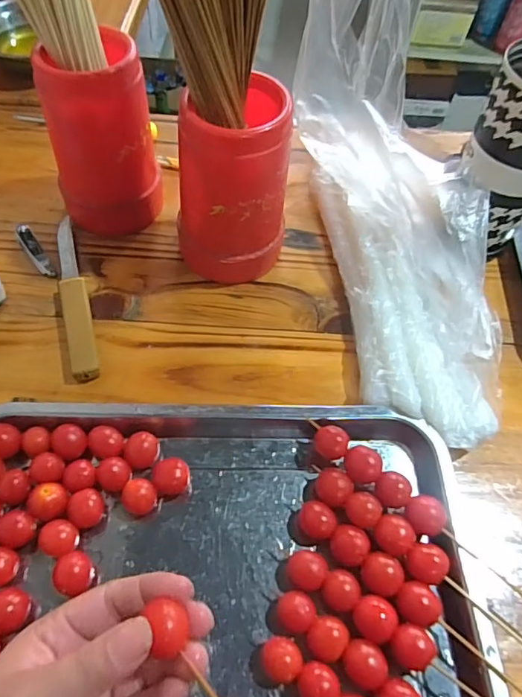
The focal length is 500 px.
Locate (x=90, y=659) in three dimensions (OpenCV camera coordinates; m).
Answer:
(-0.068, 0.123, 0.197)

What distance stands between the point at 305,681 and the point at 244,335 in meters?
0.248

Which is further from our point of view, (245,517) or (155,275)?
(155,275)

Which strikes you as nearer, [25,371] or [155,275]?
[25,371]

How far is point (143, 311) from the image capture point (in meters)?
0.434

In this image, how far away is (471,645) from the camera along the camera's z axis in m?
0.304

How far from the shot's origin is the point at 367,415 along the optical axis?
374 mm

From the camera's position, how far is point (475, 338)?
40.1 cm

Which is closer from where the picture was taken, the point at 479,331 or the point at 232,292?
the point at 479,331

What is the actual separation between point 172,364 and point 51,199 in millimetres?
234

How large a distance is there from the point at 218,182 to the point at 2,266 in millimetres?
223

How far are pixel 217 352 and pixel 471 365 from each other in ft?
0.648

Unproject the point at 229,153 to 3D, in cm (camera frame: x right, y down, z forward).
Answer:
(-2.3, -13.7, 35.1)

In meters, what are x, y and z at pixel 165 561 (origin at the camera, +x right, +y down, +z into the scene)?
(-0.063, 0.139, 0.329)

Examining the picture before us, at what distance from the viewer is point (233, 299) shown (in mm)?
447

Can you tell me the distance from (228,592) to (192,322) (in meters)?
0.212

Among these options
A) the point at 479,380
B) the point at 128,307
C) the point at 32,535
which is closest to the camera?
the point at 32,535

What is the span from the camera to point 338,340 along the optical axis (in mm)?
432

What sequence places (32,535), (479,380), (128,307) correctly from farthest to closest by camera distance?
(128,307) → (479,380) → (32,535)

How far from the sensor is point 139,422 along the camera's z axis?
37.3 centimetres

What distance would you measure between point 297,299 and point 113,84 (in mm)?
225

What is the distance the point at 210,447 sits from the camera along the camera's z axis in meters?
0.373

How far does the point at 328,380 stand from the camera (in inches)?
16.25
